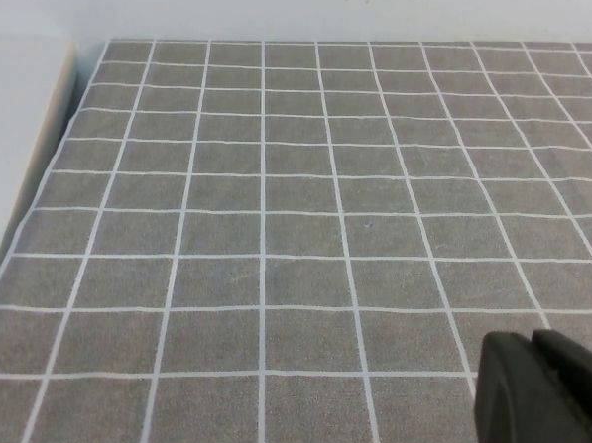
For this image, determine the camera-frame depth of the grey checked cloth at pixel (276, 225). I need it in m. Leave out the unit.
0.363
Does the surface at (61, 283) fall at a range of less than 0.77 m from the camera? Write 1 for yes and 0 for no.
1
